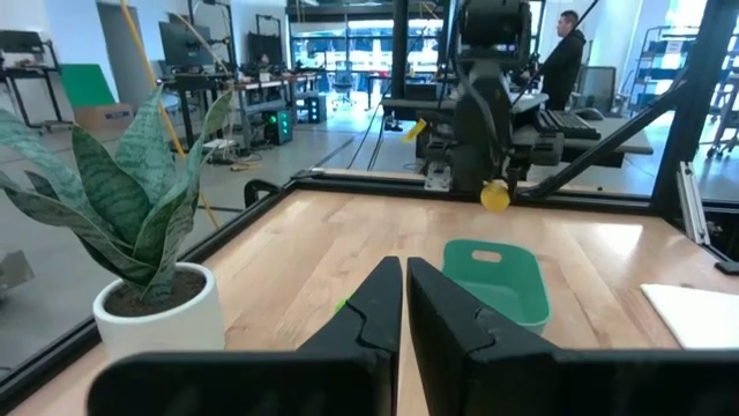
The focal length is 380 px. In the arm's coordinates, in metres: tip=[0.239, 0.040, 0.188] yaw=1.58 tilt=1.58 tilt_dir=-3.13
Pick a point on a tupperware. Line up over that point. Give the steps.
Tupperware: at (497, 283)
Where the gripper would land: below the image
Gap right in the image ~ 0.141 m
Gap up in the image ~ 0.305 m
Image right, in the arm's axes = (cos(yaw), sin(yaw)) = (cos(1.58), sin(1.58)) = (-0.009, 1.000)
Image up, in the arm's axes = (-sin(yaw), cos(yaw)) = (-1.000, -0.009)
Move = gap right * image right + gap up * image up = 0.141 * (-0.009, 1.000) + 0.305 * (-1.000, -0.009) = (-0.306, 0.138) m
Goal = tip + move = (0.239, 0.040) + (-0.306, 0.138) = (-0.067, 0.178) m
Distance to move = sqrt((-0.306)**2 + 0.138**2) = 0.336 m
Lined up already (within 0.02 m)? 0.336 >= 0.02, so no
